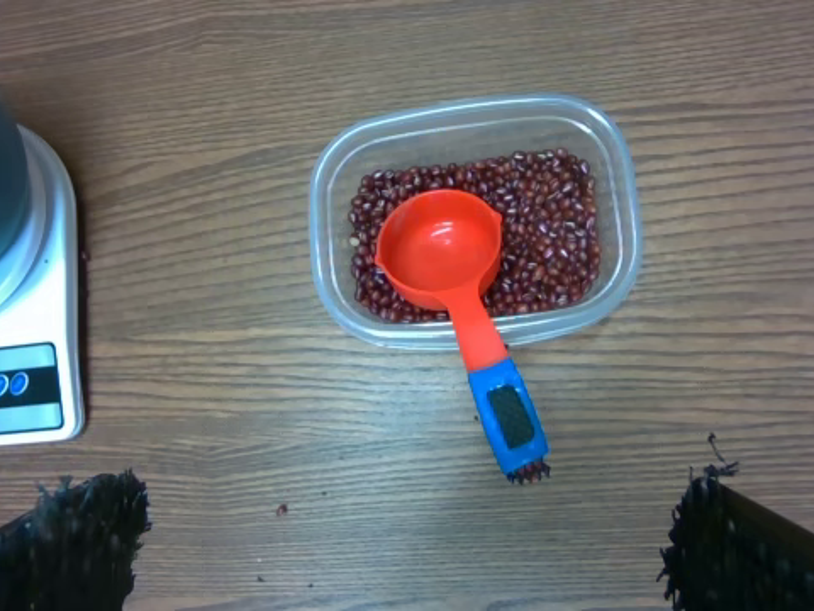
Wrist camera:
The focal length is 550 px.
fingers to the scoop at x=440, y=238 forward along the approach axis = 0.221 m
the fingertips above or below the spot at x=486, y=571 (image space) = Above
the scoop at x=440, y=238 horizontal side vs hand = Right
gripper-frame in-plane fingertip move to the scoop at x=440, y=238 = Right: 0.013 m, down: 0.023 m
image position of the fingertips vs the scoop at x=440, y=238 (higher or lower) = Lower
